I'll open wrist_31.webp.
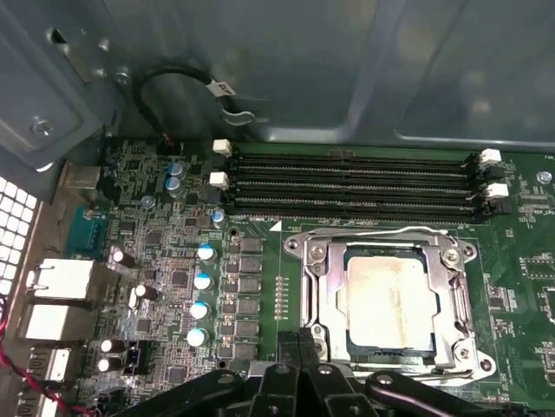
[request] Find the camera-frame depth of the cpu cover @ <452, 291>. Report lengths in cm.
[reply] 17.0
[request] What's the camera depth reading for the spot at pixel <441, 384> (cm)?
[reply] 15.8
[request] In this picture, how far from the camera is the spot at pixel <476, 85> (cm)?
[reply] 15.8
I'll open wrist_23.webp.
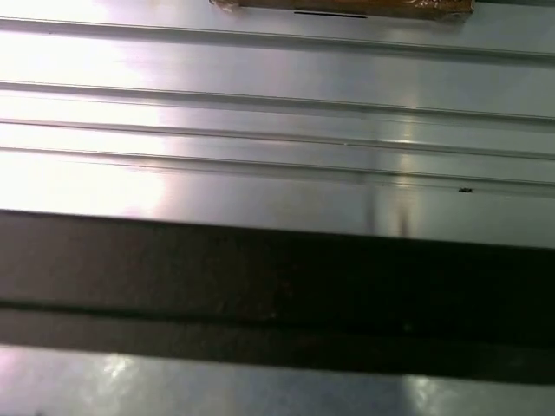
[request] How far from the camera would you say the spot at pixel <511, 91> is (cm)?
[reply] 21.0
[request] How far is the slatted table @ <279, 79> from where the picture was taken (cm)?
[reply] 21.0
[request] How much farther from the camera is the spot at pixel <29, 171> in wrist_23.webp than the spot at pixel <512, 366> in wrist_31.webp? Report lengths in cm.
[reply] 4.9
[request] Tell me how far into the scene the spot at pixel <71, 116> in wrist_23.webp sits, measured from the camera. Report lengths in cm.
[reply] 21.2
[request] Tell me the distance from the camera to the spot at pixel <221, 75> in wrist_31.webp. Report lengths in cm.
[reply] 16.2
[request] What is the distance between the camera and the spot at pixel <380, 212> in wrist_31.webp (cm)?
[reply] 18.9
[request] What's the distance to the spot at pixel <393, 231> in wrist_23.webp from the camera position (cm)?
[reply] 20.9
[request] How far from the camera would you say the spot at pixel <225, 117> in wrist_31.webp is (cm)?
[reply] 18.7
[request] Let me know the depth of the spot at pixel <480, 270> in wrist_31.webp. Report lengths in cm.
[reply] 18.0
